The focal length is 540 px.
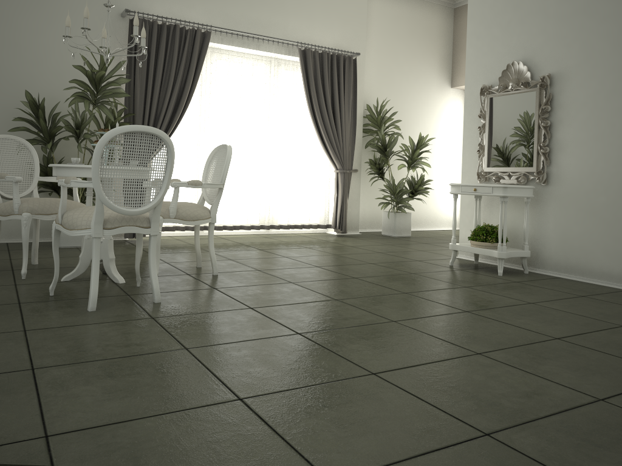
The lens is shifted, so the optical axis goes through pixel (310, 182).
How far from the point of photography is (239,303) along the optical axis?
3.34 m

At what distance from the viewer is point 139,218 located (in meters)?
3.22

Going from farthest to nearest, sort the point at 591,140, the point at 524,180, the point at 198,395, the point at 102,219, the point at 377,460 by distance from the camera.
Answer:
the point at 524,180, the point at 591,140, the point at 102,219, the point at 198,395, the point at 377,460

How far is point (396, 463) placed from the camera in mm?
1489

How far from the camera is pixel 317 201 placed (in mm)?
7599

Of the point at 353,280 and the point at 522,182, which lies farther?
the point at 522,182

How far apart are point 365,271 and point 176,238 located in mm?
2892

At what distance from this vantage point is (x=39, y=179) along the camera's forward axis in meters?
4.47

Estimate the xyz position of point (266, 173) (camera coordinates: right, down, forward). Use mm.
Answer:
(-606, -116, 7275)

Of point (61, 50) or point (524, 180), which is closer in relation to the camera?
point (524, 180)

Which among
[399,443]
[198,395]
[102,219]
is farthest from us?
[102,219]

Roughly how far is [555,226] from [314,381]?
11.7ft

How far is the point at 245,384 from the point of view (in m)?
2.02

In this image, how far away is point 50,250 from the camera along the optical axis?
524 centimetres

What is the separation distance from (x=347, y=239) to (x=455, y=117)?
143 inches

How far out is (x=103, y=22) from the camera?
6.19 metres

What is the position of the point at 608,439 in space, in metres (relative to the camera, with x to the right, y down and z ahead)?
(0.93, 0.81, 1.68)

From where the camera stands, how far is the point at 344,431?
1.67 meters

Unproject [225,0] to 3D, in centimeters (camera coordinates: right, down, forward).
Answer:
(-111, -235, 694)

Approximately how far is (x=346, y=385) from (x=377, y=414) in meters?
0.26

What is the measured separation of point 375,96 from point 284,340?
6.45 m

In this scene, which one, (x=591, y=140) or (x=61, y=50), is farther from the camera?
(x=61, y=50)

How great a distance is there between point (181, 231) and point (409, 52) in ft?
15.6
